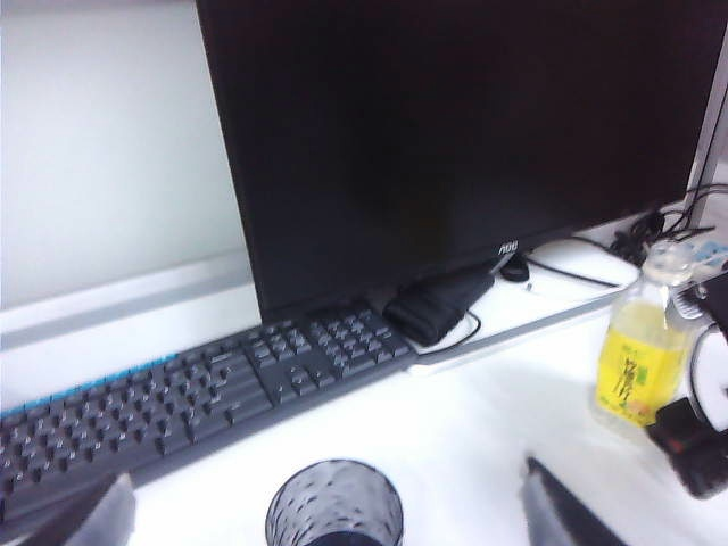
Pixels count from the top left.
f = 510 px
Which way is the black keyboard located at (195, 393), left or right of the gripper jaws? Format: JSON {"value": "left"}
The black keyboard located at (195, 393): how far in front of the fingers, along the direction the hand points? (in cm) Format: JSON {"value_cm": 30.3}
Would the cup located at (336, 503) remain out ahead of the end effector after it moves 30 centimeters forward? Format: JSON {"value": false}
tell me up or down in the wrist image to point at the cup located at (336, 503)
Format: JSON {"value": "down"}
